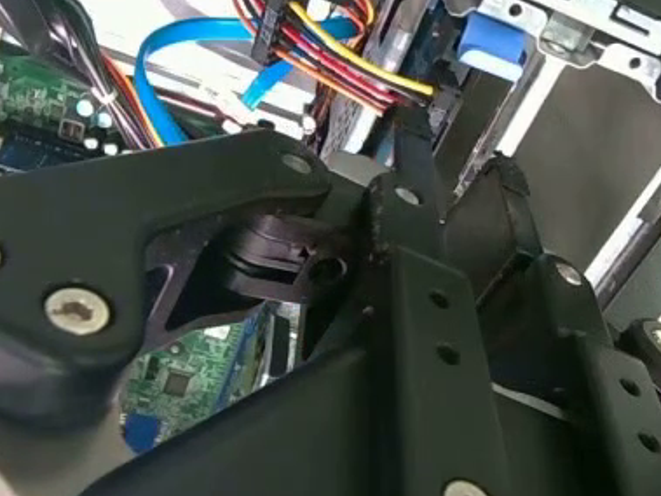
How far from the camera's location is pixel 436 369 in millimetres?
77

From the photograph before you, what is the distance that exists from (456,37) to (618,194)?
0.079 meters

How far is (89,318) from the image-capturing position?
0.070 meters

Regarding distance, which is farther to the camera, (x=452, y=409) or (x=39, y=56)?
(x=39, y=56)

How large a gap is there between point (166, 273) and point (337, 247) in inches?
1.14

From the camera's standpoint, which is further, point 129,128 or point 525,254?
point 129,128

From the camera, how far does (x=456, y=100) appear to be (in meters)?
0.172

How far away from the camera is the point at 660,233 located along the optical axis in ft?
0.605

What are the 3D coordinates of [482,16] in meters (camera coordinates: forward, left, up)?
(0.168, -0.038, 0.058)

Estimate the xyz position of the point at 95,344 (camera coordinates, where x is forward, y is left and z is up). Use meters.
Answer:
(0.068, 0.022, -0.009)

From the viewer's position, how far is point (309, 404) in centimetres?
7.7

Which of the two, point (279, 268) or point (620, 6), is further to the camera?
point (620, 6)

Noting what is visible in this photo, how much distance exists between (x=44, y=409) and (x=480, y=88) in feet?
0.469

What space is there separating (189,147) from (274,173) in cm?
1.3

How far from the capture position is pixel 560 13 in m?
0.164

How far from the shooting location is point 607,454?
0.077m

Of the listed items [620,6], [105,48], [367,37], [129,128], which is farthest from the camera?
[105,48]

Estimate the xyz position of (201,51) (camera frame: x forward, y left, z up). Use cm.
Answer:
(33.7, 6.2, 9.5)

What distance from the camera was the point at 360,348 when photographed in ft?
0.288

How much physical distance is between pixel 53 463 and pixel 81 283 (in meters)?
0.017

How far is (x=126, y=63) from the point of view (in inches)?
13.31

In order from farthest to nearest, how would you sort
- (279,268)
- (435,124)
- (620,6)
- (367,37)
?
1. (367,37)
2. (435,124)
3. (620,6)
4. (279,268)

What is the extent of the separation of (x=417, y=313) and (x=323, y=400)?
16mm
